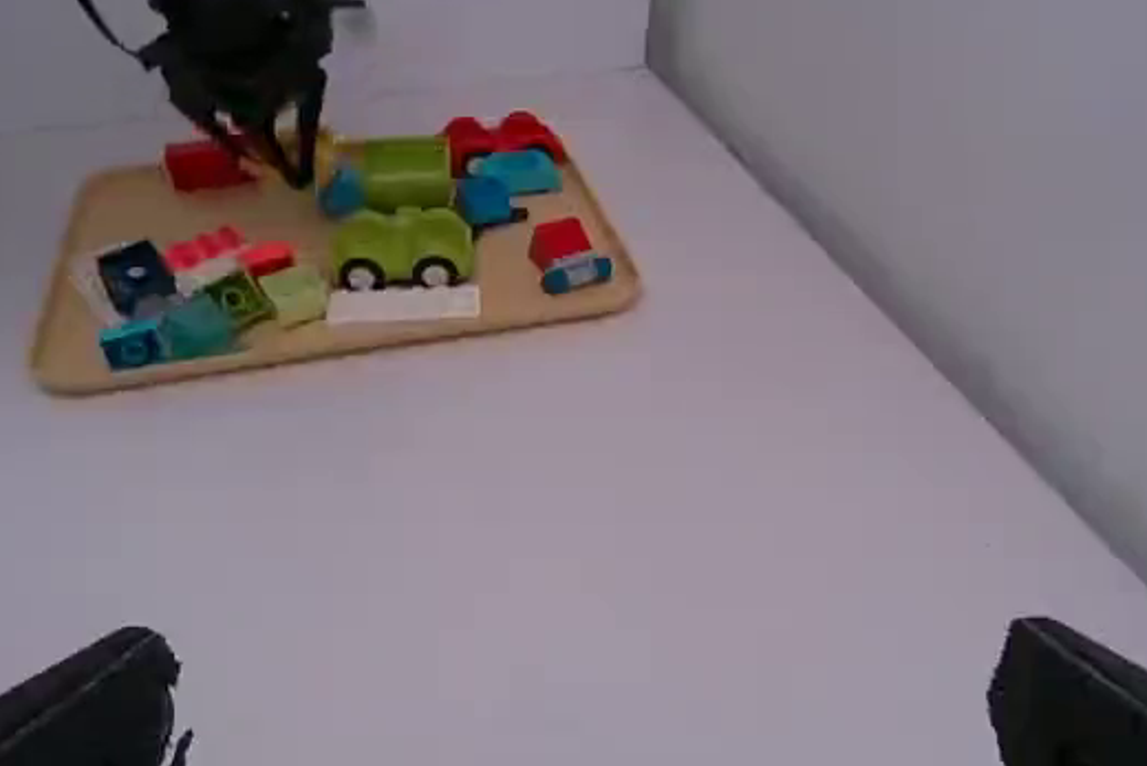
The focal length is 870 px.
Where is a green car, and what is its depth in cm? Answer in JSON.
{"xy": [415, 246], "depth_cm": 57.3}
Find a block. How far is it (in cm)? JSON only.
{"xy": [298, 290], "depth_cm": 53.9}
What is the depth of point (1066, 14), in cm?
43.5
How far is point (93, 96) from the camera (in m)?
0.752
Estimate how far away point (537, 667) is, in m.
0.372
